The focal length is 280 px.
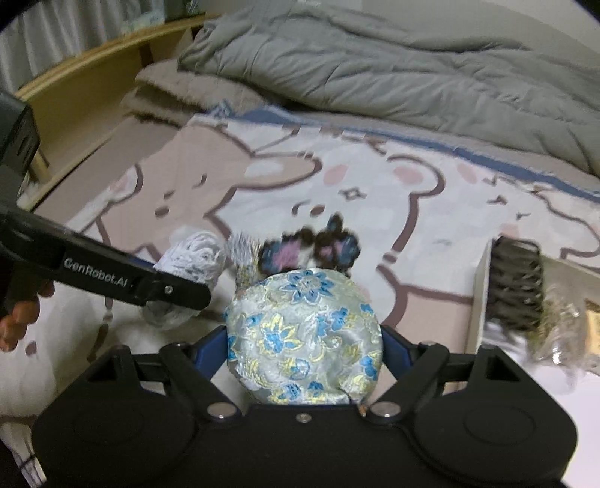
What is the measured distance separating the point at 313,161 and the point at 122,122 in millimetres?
743

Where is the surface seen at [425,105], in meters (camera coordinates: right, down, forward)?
(0.264, -0.345, 0.510)

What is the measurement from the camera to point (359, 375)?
10.6 cm

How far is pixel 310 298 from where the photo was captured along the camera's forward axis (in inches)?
4.98

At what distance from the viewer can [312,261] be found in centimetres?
21.2

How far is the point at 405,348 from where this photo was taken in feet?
0.33

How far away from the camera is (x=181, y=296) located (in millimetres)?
134

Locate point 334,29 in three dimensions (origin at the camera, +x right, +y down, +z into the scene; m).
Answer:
(0.085, -0.706, 0.629)

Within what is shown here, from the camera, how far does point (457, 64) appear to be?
57.7cm

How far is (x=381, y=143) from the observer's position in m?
0.42

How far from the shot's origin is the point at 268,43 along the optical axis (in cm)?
53.5

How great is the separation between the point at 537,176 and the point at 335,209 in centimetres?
41.8

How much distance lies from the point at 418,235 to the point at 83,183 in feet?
2.31

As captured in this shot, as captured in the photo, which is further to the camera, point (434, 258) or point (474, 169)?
point (474, 169)

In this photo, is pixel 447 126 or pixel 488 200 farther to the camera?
pixel 447 126

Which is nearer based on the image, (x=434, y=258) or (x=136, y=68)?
(x=434, y=258)

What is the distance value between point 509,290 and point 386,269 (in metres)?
0.12

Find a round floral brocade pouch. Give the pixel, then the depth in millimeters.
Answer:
(305, 338), 115 millimeters
